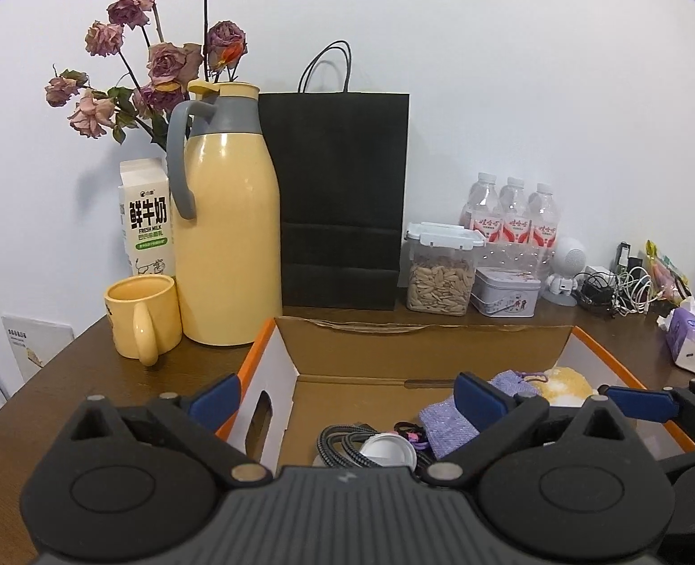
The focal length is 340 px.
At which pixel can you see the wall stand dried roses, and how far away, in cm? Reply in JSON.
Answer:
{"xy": [162, 64], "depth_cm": 31.0}

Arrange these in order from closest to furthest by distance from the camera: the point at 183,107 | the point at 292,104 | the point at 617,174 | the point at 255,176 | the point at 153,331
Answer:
the point at 183,107 < the point at 153,331 < the point at 255,176 < the point at 292,104 < the point at 617,174

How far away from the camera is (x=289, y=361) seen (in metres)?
0.316

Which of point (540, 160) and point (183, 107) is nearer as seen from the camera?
point (183, 107)

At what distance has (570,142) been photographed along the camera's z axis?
53.3 centimetres

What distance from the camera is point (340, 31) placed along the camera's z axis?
48.2 cm

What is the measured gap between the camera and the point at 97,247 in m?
0.607

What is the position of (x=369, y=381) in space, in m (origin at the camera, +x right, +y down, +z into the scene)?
(0.022, 0.100, 0.329)

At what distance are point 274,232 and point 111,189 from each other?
47.1cm

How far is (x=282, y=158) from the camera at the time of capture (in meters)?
0.465

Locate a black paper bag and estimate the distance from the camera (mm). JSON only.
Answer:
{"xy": [342, 199], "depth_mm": 476}

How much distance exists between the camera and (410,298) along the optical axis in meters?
0.514

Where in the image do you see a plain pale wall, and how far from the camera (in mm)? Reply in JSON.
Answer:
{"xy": [530, 82], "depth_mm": 499}

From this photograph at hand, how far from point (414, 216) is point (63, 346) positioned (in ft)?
3.230

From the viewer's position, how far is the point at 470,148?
0.551 meters

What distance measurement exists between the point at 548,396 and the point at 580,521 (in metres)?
0.222

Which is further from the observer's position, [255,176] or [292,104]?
[292,104]

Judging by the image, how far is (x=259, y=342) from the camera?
0.260m

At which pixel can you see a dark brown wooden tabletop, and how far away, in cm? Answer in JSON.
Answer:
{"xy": [72, 374], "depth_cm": 28.6}

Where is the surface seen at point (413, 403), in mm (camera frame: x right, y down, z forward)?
(64, 116, 303)

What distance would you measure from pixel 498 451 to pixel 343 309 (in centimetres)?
45.5
